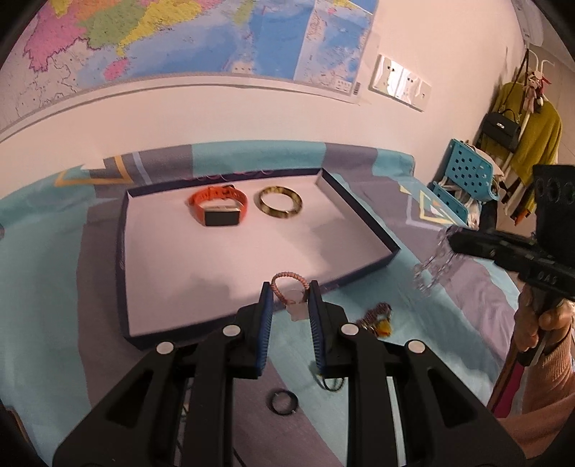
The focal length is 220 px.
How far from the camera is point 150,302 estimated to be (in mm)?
159

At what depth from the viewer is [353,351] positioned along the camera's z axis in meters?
0.069

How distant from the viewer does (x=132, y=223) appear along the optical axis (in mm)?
205

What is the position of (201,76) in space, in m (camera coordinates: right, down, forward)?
(-0.124, -0.219, 0.236)

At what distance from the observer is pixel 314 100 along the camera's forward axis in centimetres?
34.8

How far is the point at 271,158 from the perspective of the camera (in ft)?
1.214

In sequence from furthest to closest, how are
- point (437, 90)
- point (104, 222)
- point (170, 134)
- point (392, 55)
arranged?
1. point (437, 90)
2. point (392, 55)
3. point (170, 134)
4. point (104, 222)

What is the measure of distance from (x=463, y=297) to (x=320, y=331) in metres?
0.311

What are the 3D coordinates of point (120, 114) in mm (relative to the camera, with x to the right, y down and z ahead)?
(-235, -165, 209)

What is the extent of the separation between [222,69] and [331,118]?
0.233 metres

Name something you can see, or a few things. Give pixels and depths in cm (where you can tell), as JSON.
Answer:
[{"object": "blue cloth", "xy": [43, 287]}, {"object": "gold-and-black bangle", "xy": [279, 202]}, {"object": "pink braided bracelet", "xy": [289, 287]}, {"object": "tray", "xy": [357, 208], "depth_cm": 30.3}, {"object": "small dark ring", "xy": [284, 401]}, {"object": "little pale tag", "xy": [297, 311], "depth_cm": 12.5}]

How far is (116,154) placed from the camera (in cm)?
24.2

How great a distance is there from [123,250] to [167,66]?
0.795ft

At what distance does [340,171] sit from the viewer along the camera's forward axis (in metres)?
0.457

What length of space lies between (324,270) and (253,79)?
0.292m

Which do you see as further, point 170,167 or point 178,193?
point 170,167

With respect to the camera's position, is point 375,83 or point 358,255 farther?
point 375,83

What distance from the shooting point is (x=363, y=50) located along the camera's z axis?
0.300 metres
